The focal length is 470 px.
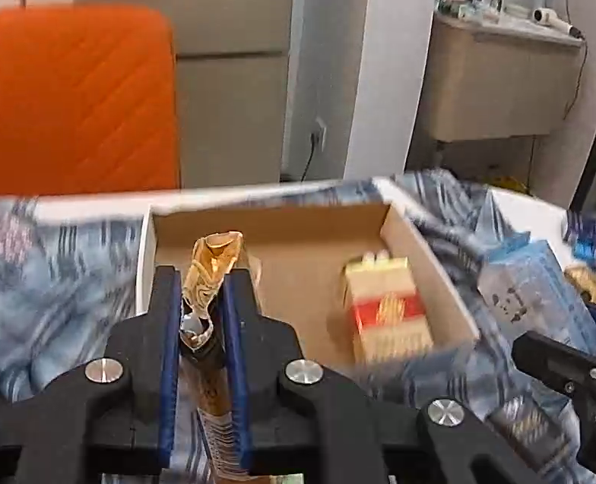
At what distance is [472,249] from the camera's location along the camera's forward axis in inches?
16.88

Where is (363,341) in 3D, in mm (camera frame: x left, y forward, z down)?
(-49, 329, 72)

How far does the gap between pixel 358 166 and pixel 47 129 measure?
3.418 ft

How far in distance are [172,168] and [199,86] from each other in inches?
19.82

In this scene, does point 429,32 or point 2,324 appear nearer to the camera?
point 2,324

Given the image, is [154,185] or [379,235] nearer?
[379,235]

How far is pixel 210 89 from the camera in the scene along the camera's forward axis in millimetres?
1067

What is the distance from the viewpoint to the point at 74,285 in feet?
1.154

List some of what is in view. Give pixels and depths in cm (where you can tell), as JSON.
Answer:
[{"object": "cardboard box", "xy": [426, 254], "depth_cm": 40.3}, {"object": "gold soft pack", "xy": [214, 338]}]

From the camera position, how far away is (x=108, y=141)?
618 millimetres

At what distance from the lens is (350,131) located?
54.62 inches

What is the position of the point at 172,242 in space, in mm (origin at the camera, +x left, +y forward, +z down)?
(114, 418, 1)

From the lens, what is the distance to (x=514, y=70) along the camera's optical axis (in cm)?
145.8

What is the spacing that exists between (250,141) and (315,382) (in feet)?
3.818

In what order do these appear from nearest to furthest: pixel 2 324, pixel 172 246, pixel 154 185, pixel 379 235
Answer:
pixel 2 324
pixel 172 246
pixel 379 235
pixel 154 185

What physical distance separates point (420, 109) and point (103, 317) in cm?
144.8

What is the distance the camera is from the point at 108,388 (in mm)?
72

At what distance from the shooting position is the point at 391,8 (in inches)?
46.71
